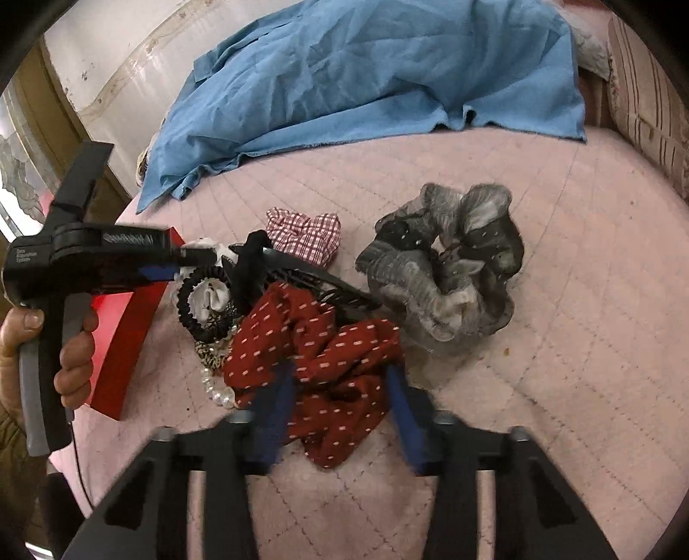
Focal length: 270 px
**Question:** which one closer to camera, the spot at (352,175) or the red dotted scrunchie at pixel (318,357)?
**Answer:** the red dotted scrunchie at pixel (318,357)

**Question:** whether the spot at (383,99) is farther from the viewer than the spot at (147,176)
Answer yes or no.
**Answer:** no

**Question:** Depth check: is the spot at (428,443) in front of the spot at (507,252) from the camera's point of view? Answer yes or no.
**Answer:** yes

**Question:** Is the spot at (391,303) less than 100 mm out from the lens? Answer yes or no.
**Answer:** no

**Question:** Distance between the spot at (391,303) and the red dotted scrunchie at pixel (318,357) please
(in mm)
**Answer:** about 47 mm

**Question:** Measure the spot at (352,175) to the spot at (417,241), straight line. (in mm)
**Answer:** about 185 mm

